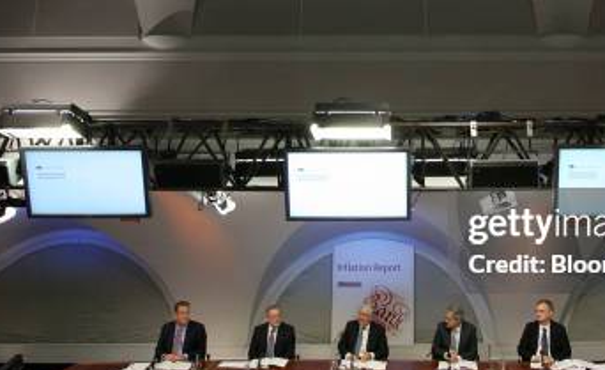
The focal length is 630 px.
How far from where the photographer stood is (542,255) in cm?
803

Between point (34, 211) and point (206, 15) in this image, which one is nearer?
point (34, 211)

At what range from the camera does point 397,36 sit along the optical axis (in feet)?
21.6

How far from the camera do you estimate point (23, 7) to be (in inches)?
276

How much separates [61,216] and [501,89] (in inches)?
176

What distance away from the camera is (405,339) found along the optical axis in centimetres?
796

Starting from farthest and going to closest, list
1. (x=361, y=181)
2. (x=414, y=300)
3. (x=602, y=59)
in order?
(x=414, y=300)
(x=602, y=59)
(x=361, y=181)

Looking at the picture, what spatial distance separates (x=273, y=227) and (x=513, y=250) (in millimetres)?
3103

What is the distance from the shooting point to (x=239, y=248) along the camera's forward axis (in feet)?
26.9

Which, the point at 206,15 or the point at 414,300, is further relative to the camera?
the point at 414,300

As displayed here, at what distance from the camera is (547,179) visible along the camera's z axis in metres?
5.53

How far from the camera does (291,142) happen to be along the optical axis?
6220 millimetres

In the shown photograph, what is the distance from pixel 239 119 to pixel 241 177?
0.76 m

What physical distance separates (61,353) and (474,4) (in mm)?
6558

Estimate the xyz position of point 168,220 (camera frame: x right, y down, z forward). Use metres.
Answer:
(-1.68, 0.43, 8.25)

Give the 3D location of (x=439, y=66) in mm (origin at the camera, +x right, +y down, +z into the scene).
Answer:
(1470, -1269, 6583)

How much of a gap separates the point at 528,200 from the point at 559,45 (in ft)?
7.35

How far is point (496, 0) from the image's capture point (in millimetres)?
6486

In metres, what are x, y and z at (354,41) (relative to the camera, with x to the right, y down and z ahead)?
(0.56, -1.53, 6.62)

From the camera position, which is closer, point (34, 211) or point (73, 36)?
point (34, 211)

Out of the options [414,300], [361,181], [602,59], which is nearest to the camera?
[361,181]

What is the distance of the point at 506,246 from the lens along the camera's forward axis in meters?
8.02

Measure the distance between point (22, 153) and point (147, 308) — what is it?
11.4 feet
